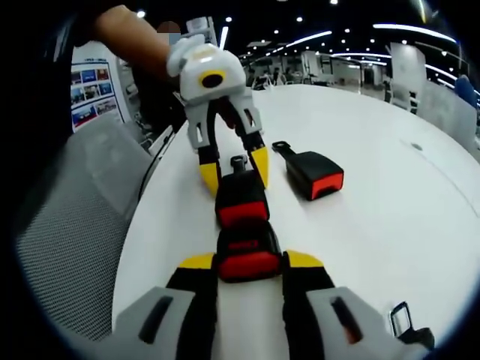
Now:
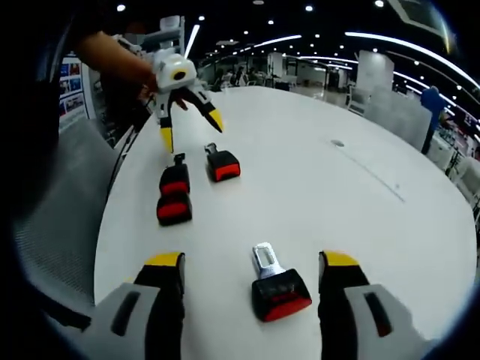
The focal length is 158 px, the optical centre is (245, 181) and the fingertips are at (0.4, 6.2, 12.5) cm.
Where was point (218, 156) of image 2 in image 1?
[307, 160]
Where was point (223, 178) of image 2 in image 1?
[320, 195]
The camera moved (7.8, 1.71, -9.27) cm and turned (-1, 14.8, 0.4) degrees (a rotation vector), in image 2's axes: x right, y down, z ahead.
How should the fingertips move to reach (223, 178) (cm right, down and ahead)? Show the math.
Match in image 1: (320, 195)
Lens distortion: too large to triangulate
Depth by eye ≈ 27.1 cm
Right of the camera = (x - centre x) * depth / focal length = (223 - 245) * 27.1 / 158 = -3.8 cm
Down from the camera = (y - centre y) * depth / focal length = (178 - 181) * 27.1 / 158 = -0.5 cm
Offset = (right, down, depth) - fingertips = (-3.8, -0.5, 27.1) - (0.4, 6.2, 12.5) = (-4.2, -6.7, 14.6) cm
Between the fingers? no
